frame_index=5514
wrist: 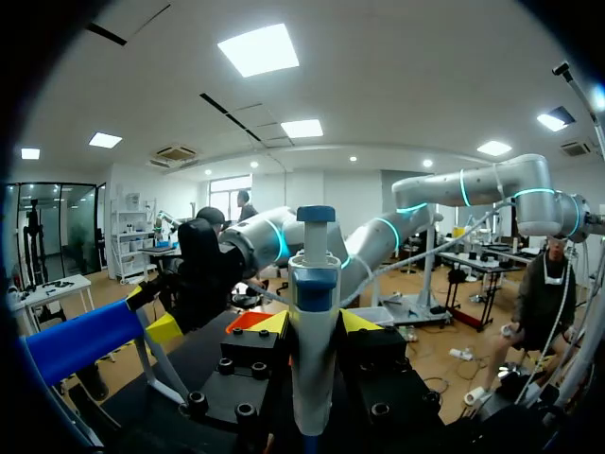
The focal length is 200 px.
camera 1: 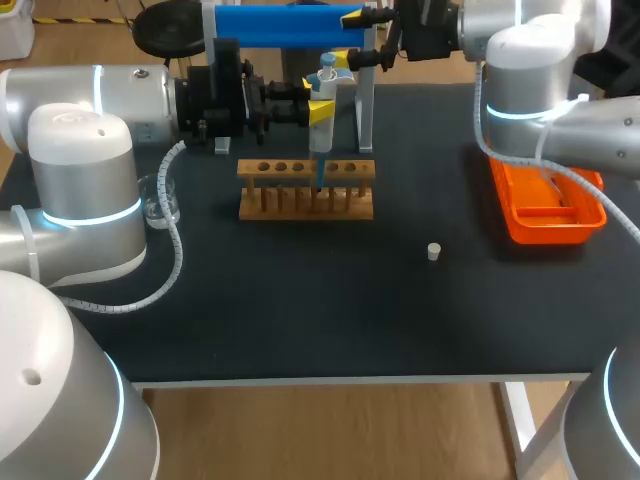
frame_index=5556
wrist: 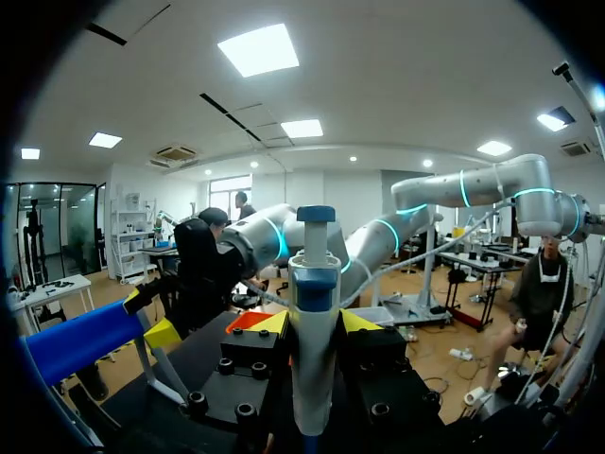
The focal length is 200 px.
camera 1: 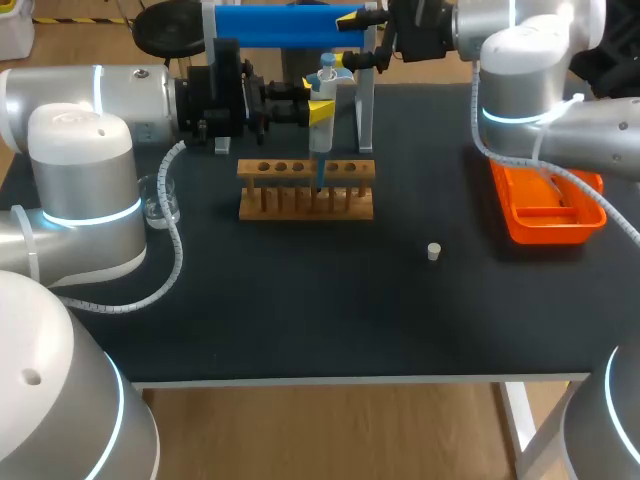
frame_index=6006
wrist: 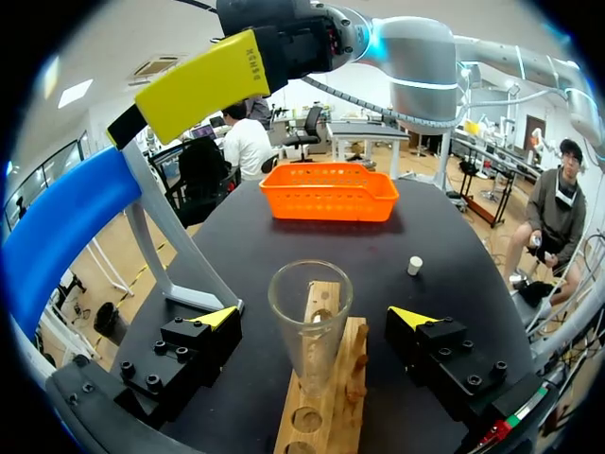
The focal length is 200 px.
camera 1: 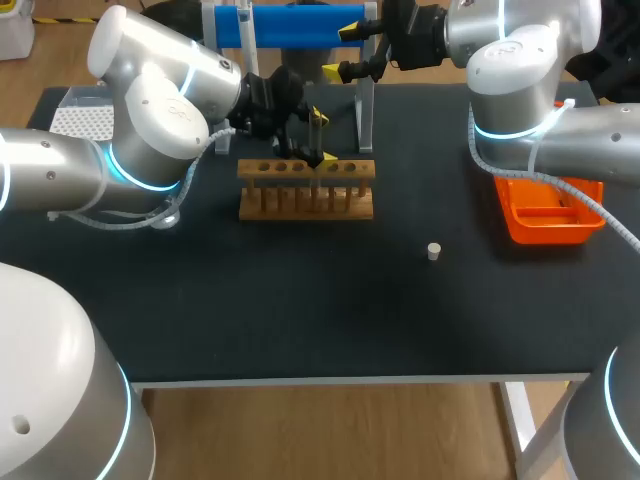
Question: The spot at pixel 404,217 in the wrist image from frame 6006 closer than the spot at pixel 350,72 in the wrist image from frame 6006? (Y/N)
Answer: Y

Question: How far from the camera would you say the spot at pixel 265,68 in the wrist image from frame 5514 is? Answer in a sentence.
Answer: It's about 4.4 ft away.

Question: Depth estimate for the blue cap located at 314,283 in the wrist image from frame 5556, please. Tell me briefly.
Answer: About 0.3 ft from the camera.

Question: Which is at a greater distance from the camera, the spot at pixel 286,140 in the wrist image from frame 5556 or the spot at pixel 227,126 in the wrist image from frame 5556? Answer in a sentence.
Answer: The spot at pixel 286,140 in the wrist image from frame 5556 is farther.

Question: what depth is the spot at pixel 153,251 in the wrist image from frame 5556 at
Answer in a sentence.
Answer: The spot at pixel 153,251 in the wrist image from frame 5556 sits about 7.7 ft away.

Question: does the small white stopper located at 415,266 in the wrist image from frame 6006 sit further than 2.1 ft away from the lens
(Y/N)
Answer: N

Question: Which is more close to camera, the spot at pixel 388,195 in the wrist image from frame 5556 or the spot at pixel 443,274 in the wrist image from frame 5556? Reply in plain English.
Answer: The spot at pixel 443,274 in the wrist image from frame 5556.

